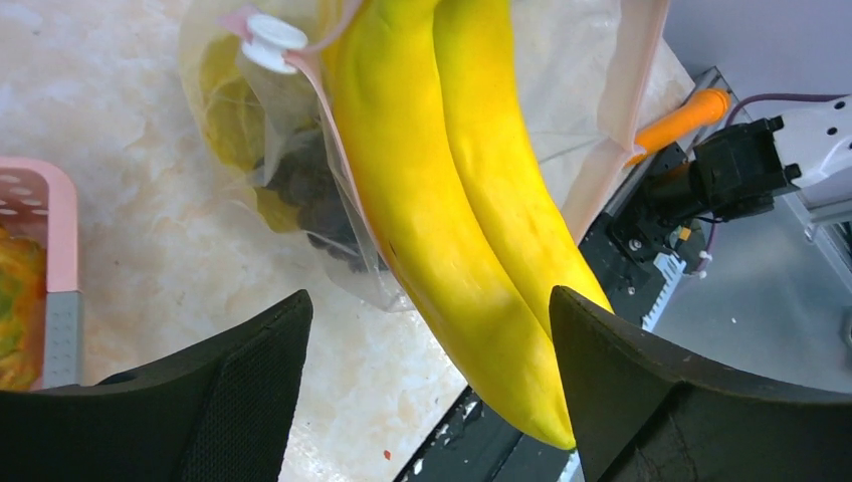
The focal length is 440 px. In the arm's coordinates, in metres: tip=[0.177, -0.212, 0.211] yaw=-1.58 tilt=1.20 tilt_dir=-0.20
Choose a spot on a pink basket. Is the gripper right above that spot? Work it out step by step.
Pink basket: at (36, 188)
Going straight down, the gripper lands at: (433, 297)
Offset right in the picture: about -0.158 m
Offset up in the picture: about 0.063 m
Picture right, in the arm's axes = (cos(yaw), sin(yaw)) = (cos(-1.58), sin(-1.58)) = (-0.009, -1.000)
Picture up, in the arm's axes = (-sin(yaw), cos(yaw)) = (1.000, -0.009)
Move = offset right * picture right + offset up * picture up = -0.158 * (-0.009, -1.000) + 0.063 * (1.000, -0.009) = (0.064, 0.157) m
New position = tip + move = (0.177, -0.212) + (0.064, 0.157) = (0.241, -0.055) m
Distance to move = sqrt(0.064^2 + 0.157^2) = 0.170 m
Lined up (within 0.02 m)? 0.170 >= 0.02, so no
